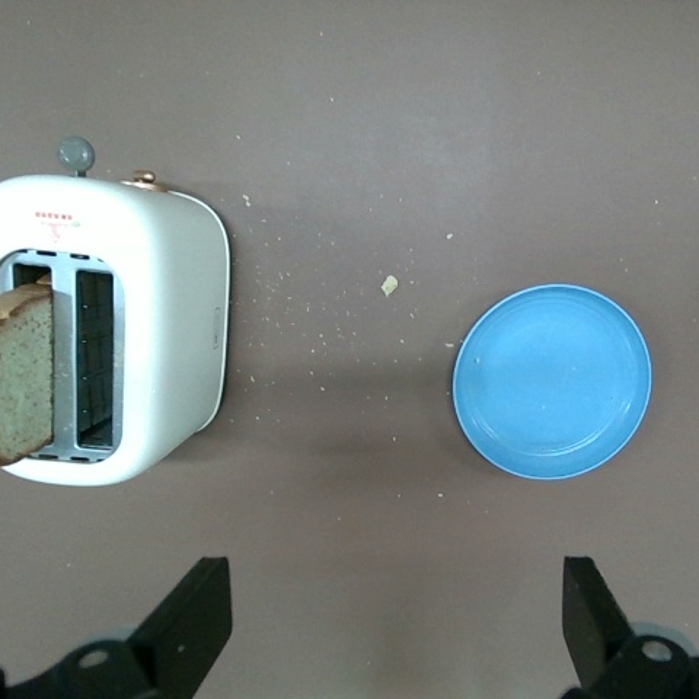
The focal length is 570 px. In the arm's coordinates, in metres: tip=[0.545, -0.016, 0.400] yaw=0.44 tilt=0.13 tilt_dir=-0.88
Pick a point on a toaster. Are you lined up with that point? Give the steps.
Toaster: at (133, 254)
Spot straight below the gripper: (410, 331)
Error right in the picture ≈ -0.186 m
Error up in the picture ≈ 0.086 m
Picture right, in the arm's axes = (cos(yaw), sin(yaw)) = (cos(0.44), sin(0.44)) = (0.905, 0.426)
Picture up, in the arm's axes = (-sin(yaw), cos(yaw)) = (-0.426, 0.905)
Move = error right · picture right + error up · picture up = -0.186 · (0.905, 0.426) + 0.086 · (-0.426, 0.905) = (-0.205, -0.001) m
Goal = tip + move = (0.545, -0.016) + (-0.205, -0.001) = (0.340, -0.017) m
Distance to move = √((-0.205)² + (-0.001)²) = 0.205 m
Lined up (within 0.02 m)? 0.205 ≥ 0.02, so no
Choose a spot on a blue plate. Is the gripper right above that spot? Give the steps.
Blue plate: at (551, 382)
Spot straight below the gripper: (410, 331)
Error right in the picture ≈ 0.142 m
Error up in the picture ≈ -0.055 m
Picture right, in the arm's axes = (cos(yaw), sin(yaw)) = (cos(0.44), sin(0.44)) = (0.905, 0.426)
Picture up, in the arm's axes = (-sin(yaw), cos(yaw)) = (-0.426, 0.905)
Move = error right · picture right + error up · picture up = 0.142 · (0.905, 0.426) + (-0.055) · (-0.426, 0.905) = (0.152, 0.011) m
Goal = tip + move = (0.545, -0.016) + (0.152, 0.011) = (0.697, -0.005) m
Distance to move = √(0.152² + 0.011²) = 0.152 m
Lined up (within 0.02 m)? 0.152 ≥ 0.02, so no
